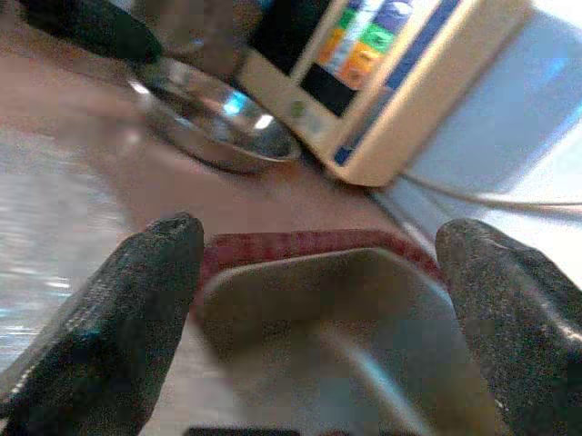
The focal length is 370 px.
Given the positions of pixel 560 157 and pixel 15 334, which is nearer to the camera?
pixel 15 334

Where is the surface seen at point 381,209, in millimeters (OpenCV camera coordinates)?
(113, -3, 446)

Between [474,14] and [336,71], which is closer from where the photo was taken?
[474,14]

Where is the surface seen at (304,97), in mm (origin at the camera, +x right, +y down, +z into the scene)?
(16, -125, 397)

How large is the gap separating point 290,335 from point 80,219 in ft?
0.909

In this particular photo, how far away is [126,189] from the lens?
209 millimetres

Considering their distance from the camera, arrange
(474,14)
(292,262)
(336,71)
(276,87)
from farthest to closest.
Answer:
(276,87), (336,71), (474,14), (292,262)

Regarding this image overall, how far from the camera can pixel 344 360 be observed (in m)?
0.398

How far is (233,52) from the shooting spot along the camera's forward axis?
1.416ft

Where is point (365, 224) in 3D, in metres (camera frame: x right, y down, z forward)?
(0.079, 0.013, 0.380)

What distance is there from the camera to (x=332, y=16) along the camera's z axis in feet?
1.239

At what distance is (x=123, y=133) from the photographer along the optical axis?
0.253m

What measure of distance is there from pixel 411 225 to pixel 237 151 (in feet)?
0.830

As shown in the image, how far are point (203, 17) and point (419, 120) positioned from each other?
0.255m

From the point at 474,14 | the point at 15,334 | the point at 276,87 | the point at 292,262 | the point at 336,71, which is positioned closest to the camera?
the point at 15,334

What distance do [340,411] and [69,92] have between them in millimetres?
362

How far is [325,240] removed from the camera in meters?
0.308

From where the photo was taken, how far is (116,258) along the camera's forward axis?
0.232 ft

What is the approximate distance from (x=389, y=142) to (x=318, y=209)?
0.106 metres

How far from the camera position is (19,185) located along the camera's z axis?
12.6 centimetres

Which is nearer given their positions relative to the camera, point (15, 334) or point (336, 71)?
point (15, 334)

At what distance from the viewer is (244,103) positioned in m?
0.373

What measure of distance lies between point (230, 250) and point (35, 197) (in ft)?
0.374
